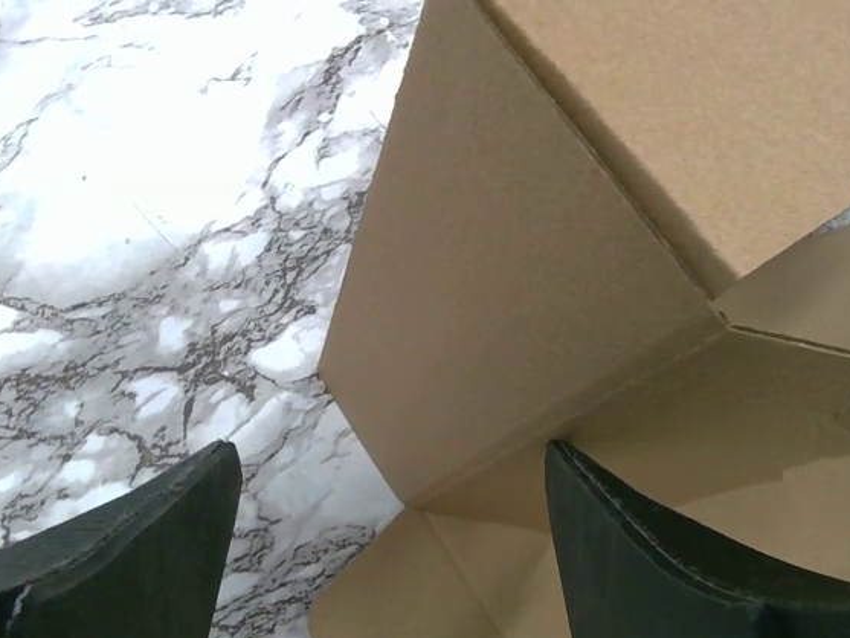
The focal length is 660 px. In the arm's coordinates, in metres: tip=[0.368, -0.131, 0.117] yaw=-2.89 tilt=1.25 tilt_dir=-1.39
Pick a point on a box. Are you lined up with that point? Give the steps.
Box: pixel (603, 296)
Where the gripper would land if lowered vertically: (340, 524)
Gap right in the image ≈ 0.020 m
Gap up in the image ≈ 0.010 m
Image right, in the arm's axes = (cos(yaw), sin(yaw)) = (cos(-2.89), sin(-2.89)) = (-0.969, -0.249)
Image up, in the arm's axes = (-sin(yaw), cos(yaw)) = (0.249, -0.969)
Move = gap right · image right + gap up · image up = 0.020 · (-0.969, -0.249) + 0.010 · (0.249, -0.969) = (-0.017, -0.015) m
Target = tip + move = (0.368, -0.131) + (-0.017, -0.015) = (0.351, -0.146) m
Length of the move = √((-0.017)² + (-0.015)²) = 0.023 m
Lined up (within 0.02 m)? 0.023 ≥ 0.02, so no
